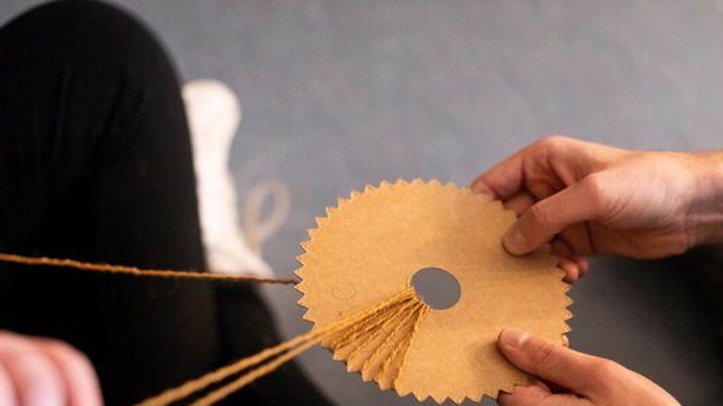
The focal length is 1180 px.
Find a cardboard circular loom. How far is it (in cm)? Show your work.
Position in the image: (445, 243)
Endpoints: (314, 229), (558, 339)
Size in pixels = sqrt((558 - 314)^2 + (339 - 229)^2) = 268 px
True size: about 18.5 cm
Depth = focal length * true size / size in pixels = 1180 * 18.5 / 268 = 81.5 cm
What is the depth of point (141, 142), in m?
0.899
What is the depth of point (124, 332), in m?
0.879
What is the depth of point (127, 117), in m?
0.899
